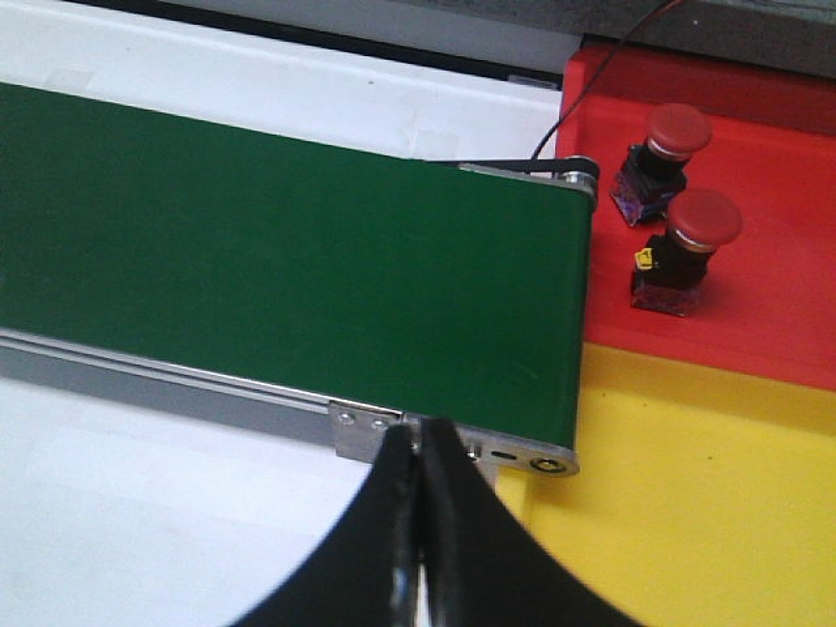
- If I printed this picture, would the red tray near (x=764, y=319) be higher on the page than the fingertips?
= yes
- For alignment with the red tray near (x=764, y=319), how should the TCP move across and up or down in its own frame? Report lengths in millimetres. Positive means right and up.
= 211, -81
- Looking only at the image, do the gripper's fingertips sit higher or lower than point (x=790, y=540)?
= higher
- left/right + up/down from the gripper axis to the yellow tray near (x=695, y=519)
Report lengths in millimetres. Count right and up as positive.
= 140, -152
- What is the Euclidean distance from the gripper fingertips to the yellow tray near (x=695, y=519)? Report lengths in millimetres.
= 271
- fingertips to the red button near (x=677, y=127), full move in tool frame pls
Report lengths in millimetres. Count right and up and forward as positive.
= 148, 32, 290
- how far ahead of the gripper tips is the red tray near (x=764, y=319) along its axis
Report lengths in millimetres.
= 273
